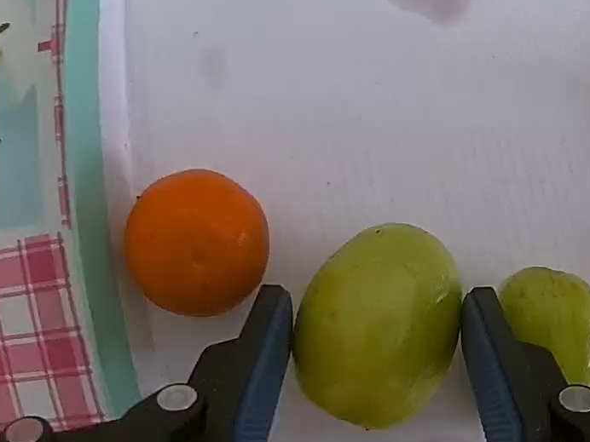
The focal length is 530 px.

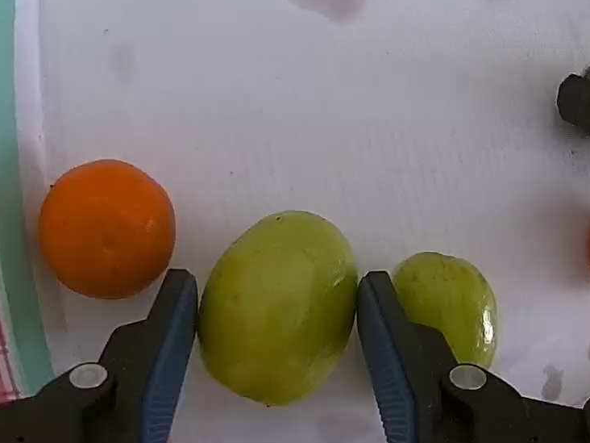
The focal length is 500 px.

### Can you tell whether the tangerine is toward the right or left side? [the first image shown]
left

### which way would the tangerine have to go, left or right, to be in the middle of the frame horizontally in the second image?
right

